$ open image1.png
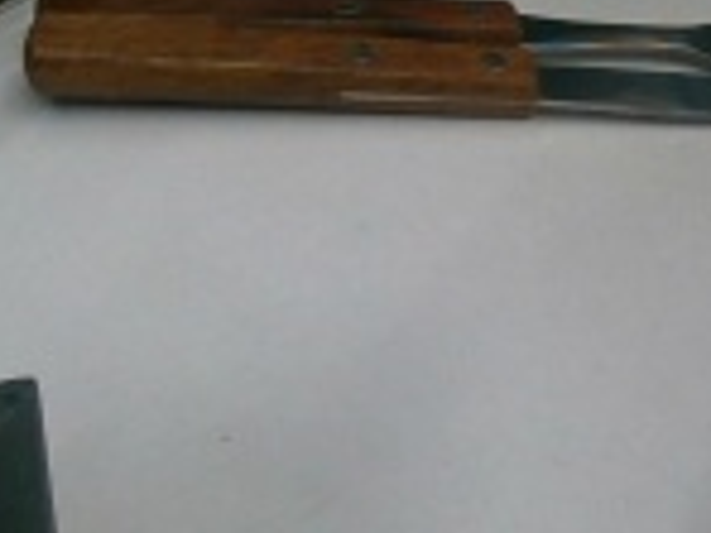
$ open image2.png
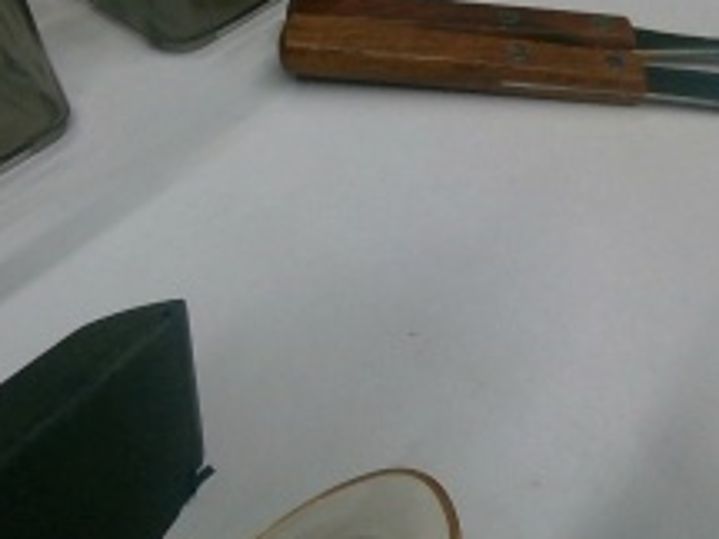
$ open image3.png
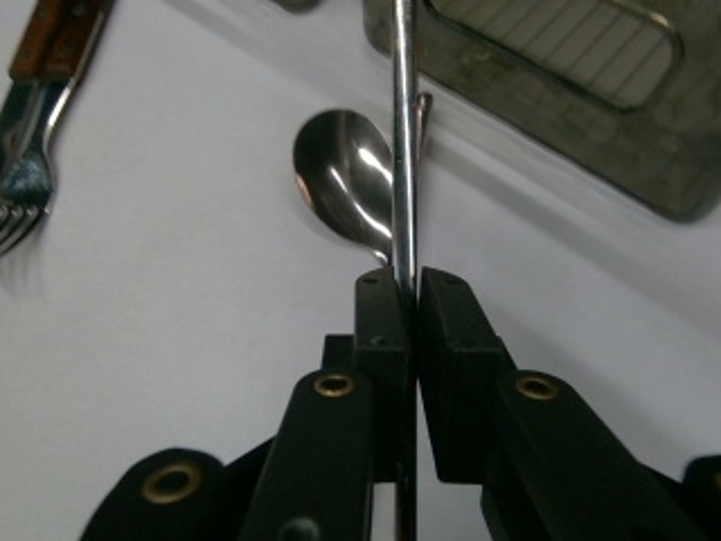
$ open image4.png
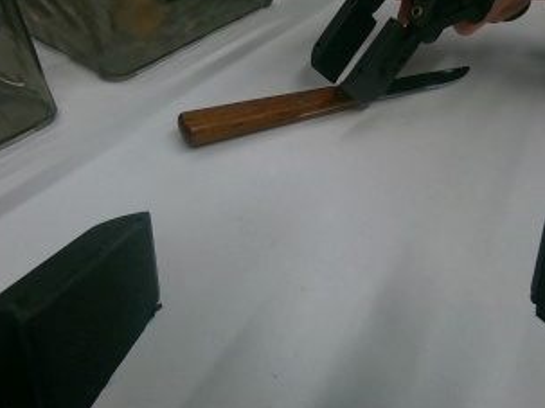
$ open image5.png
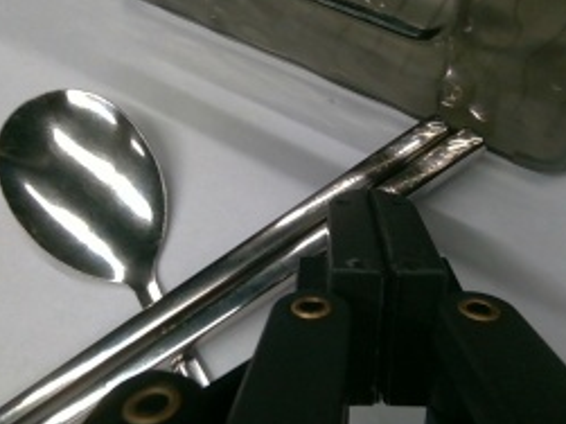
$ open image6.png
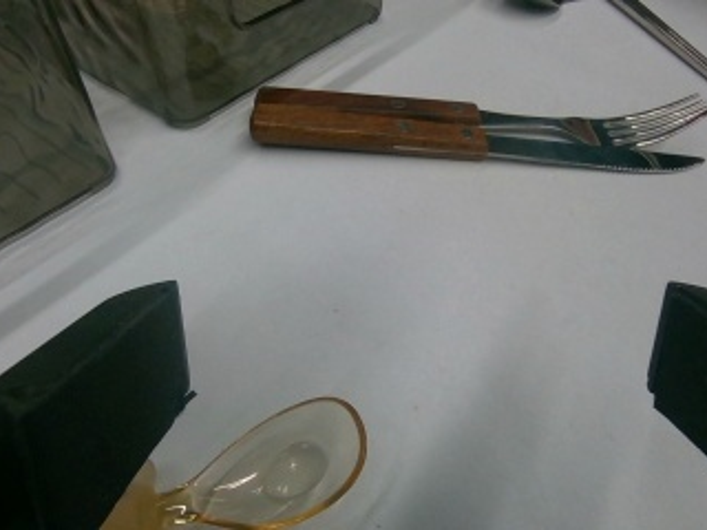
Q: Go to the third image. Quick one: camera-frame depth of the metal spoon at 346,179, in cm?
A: about 16.8 centimeters
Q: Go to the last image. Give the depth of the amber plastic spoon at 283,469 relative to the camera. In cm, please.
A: about 12.6 centimeters
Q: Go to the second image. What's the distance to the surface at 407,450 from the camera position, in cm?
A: about 13.7 centimeters
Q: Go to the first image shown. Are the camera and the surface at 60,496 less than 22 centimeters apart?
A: yes
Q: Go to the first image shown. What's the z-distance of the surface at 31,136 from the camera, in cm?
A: about 20.5 centimeters
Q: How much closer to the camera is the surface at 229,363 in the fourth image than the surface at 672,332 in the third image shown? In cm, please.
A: 2.1 centimeters
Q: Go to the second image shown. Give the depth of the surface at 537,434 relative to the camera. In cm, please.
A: about 13.8 centimeters
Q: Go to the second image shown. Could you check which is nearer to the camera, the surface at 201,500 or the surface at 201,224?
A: the surface at 201,500
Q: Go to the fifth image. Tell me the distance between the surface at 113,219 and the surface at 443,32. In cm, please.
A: about 8.7 centimeters
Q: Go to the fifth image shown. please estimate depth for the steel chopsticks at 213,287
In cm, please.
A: about 9.8 centimeters
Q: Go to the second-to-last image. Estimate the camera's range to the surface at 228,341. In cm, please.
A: about 9.9 centimeters
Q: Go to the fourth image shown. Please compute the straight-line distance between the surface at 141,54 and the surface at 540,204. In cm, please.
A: about 22.3 centimeters
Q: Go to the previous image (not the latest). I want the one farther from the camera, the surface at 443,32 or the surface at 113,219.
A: the surface at 113,219
